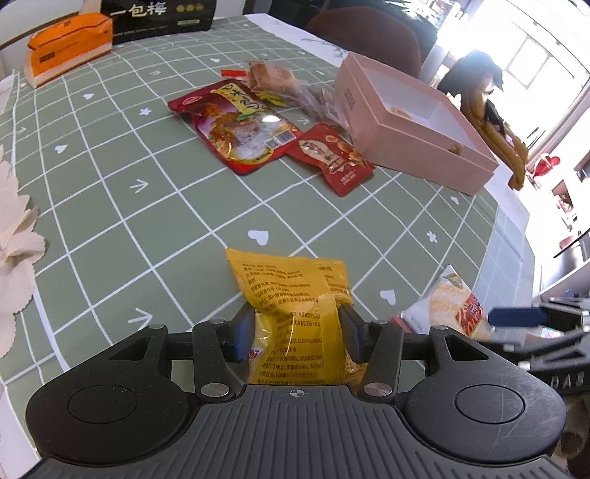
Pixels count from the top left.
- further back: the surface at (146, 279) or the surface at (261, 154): surface at (261, 154)
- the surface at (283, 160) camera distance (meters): 0.252
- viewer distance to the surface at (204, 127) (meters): 0.235
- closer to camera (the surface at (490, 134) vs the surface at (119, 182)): surface at (119, 182)
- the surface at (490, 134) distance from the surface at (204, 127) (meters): 1.945
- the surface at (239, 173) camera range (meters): 0.227
